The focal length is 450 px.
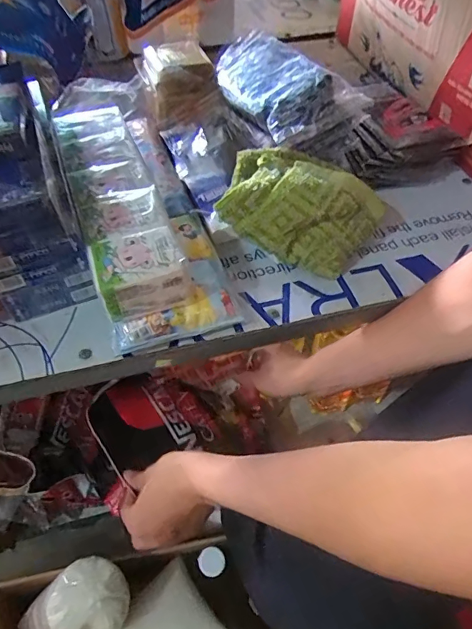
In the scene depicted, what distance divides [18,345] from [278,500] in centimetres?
27.5

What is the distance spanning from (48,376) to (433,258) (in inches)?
16.57

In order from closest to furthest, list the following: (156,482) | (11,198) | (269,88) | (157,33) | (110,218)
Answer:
(11,198), (110,218), (156,482), (269,88), (157,33)

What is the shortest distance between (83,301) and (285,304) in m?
0.202

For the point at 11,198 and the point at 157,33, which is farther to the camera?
the point at 157,33

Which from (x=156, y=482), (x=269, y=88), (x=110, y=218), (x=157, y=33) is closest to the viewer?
(x=110, y=218)

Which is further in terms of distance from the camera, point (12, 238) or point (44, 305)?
point (44, 305)

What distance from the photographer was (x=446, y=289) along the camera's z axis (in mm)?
412

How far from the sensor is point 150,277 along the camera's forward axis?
371mm

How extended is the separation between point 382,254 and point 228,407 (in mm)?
328

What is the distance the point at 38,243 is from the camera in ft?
1.193

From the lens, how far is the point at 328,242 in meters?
0.461

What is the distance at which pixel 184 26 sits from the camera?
79.1 centimetres

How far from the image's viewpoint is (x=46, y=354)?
413 mm

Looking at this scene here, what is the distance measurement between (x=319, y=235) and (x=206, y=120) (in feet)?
0.746

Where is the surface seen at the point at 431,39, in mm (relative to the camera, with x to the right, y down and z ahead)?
(243, -343, 564)

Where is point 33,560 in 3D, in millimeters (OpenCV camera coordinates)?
(-319, 389, 710)

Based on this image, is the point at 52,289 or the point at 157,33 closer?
the point at 52,289

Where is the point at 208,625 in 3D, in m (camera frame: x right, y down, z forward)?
(-0.037, 0.413, 0.605)

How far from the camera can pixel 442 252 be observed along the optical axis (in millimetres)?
512

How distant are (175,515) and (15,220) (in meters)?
0.305

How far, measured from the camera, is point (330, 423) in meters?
0.855

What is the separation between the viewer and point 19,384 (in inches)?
15.77
